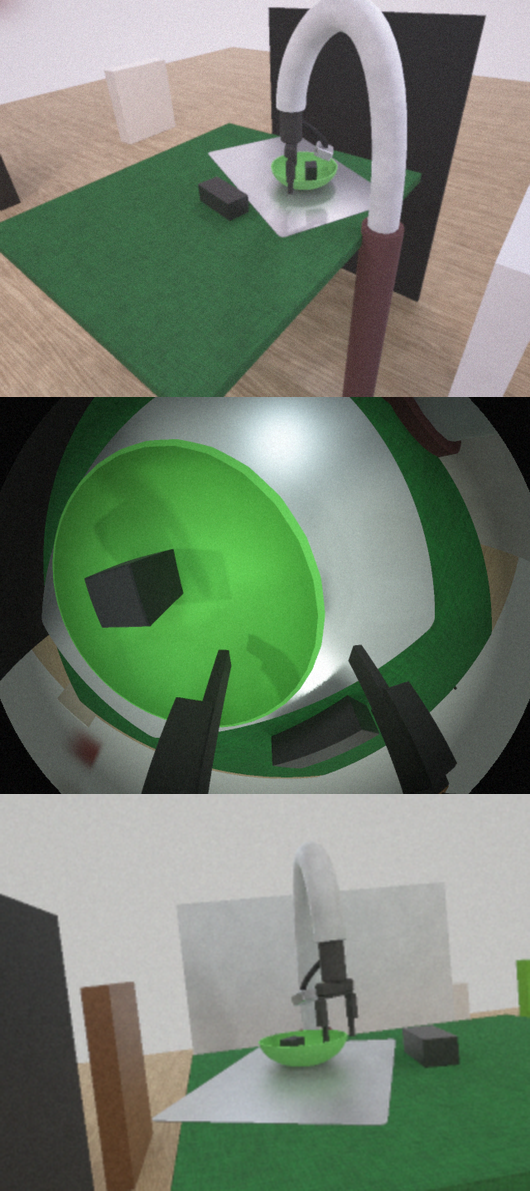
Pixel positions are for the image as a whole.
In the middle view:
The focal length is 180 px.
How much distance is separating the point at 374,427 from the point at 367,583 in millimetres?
124

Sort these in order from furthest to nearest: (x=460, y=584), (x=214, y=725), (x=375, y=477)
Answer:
(x=460, y=584), (x=375, y=477), (x=214, y=725)

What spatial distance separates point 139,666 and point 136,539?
105 millimetres

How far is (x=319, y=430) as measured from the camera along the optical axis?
0.075m

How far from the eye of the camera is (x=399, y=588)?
0.384 feet

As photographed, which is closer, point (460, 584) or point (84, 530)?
point (84, 530)

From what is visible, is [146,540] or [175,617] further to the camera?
[175,617]

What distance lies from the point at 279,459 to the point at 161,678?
7.31 inches

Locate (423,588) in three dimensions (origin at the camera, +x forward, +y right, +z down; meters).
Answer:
(0.117, 0.147, -0.007)

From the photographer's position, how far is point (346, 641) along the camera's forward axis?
0.134 meters

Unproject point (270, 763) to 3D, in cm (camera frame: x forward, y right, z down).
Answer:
(26.9, 1.4, 37.4)

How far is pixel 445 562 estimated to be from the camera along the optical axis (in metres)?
0.109

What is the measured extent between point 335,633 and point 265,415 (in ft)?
0.548

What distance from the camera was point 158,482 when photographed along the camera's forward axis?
0.066 metres

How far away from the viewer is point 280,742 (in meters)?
0.182

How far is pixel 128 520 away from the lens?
8.2cm

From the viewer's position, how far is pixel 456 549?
0.103 metres

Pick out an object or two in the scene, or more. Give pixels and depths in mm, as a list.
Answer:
- block [135,590]: 62 mm
- bowl [220,570]: 106 mm
